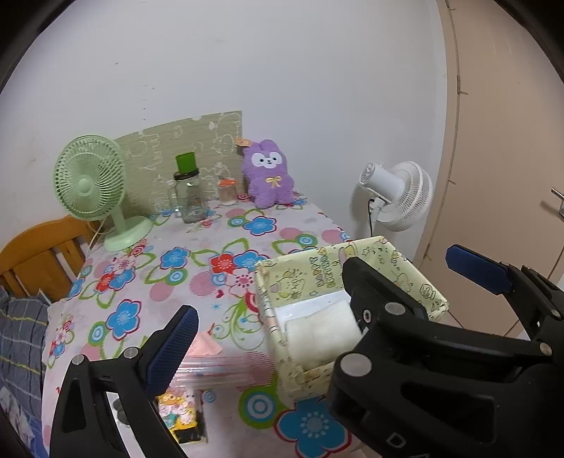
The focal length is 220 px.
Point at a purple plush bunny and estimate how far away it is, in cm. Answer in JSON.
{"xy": [265, 167], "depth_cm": 58.5}
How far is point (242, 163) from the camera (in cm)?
60.8
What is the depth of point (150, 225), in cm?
55.6
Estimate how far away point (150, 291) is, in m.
0.350
